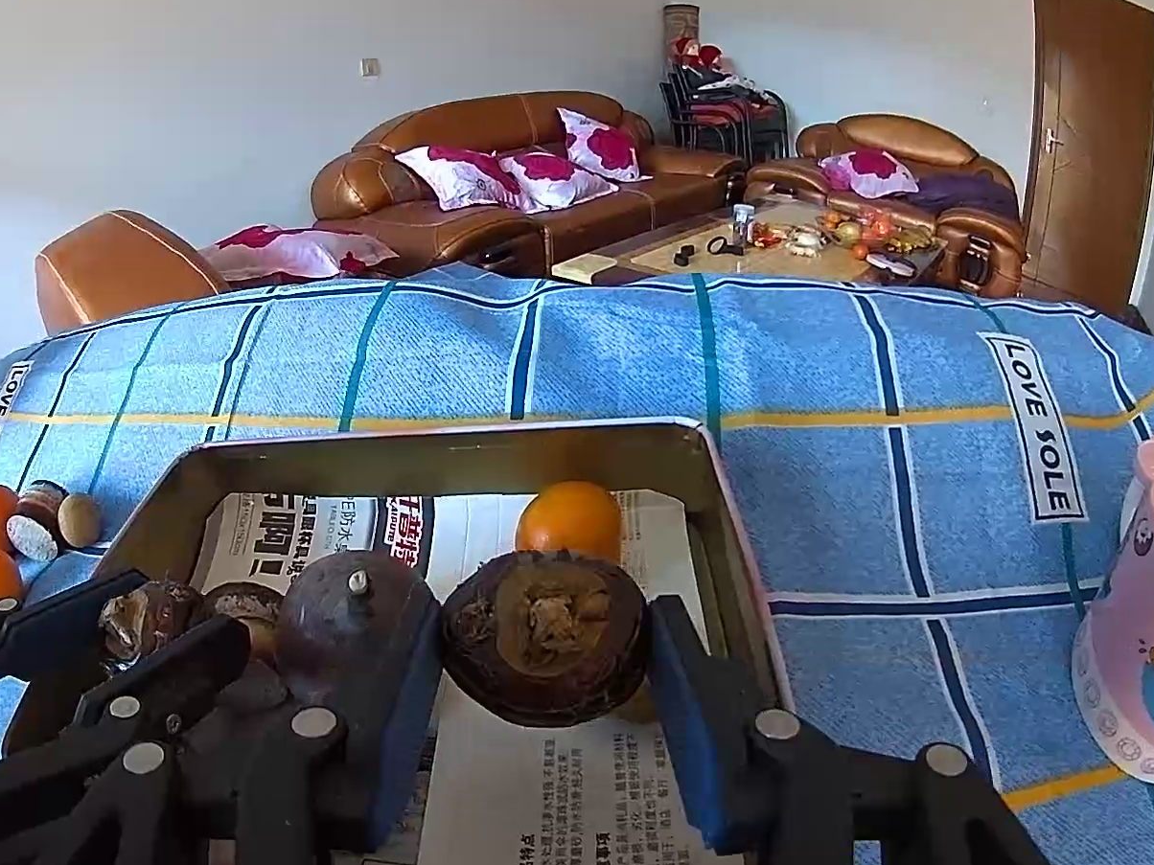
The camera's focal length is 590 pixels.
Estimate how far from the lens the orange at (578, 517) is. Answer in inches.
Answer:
Along the camera's viewing axis, the orange at (578, 517) is 7.1 inches out.
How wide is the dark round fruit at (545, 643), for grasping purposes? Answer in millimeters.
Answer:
To grasp the dark round fruit at (545, 643), the gripper must open about 39 millimeters.
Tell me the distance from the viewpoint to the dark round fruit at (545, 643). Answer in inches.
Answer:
The distance between the lens and the dark round fruit at (545, 643) is 4.1 inches.
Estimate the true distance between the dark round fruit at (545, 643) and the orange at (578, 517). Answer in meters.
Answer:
The dark round fruit at (545, 643) and the orange at (578, 517) sit about 0.079 meters from each other.
